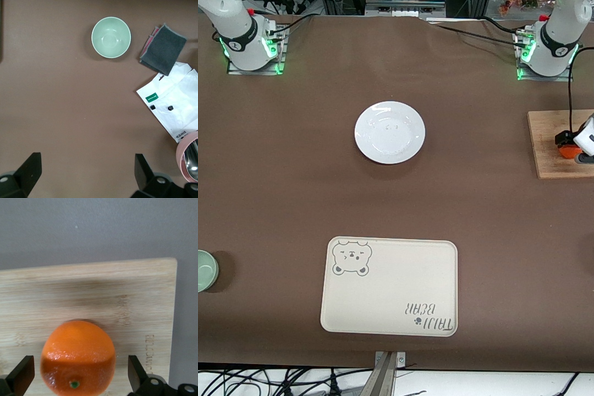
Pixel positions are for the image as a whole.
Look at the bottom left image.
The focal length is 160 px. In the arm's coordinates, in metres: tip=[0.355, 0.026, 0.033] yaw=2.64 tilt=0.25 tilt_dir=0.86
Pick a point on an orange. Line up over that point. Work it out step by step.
Orange: pixel (78, 356)
Where the gripper would land: (81, 359)
Error right in the picture ≈ 0.001 m
Error up in the picture ≈ 0.023 m
Picture right, in the arm's axes = (cos(yaw), sin(yaw)) = (cos(2.64), sin(2.64)) = (-0.877, 0.481)
Picture up, in the arm's axes = (-sin(yaw), cos(yaw)) = (-0.481, -0.877)
Move = error right * picture right + error up * picture up = 0.001 * (-0.877, 0.481) + 0.023 * (-0.481, -0.877) = (-0.012, -0.020) m
Goal = tip + move = (0.355, 0.026) + (-0.012, -0.020) = (0.343, 0.006) m
Length of the move = sqrt((-0.012)^2 + (-0.020)^2) = 0.023 m
Already lined up (within 0.02 m)? 0.023 >= 0.02, so no
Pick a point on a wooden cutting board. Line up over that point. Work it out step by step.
Wooden cutting board: pixel (82, 305)
Where the gripper would land: (81, 359)
Error right in the picture ≈ -0.001 m
Error up in the picture ≈ 0.049 m
Picture right, in the arm's axes = (cos(yaw), sin(yaw)) = (cos(2.64), sin(2.64)) = (-0.877, 0.481)
Picture up, in the arm's axes = (-sin(yaw), cos(yaw)) = (-0.481, -0.877)
Move = error right * picture right + error up * picture up = -0.001 * (-0.877, 0.481) + 0.049 * (-0.481, -0.877) = (-0.023, -0.043) m
Goal = tip + move = (0.355, 0.026) + (-0.023, -0.043) = (0.332, -0.017) m
Length of the move = sqrt((-0.023)^2 + (-0.043)^2) = 0.049 m
Already lined up (within 0.02 m)? 0.049 >= 0.02, so no
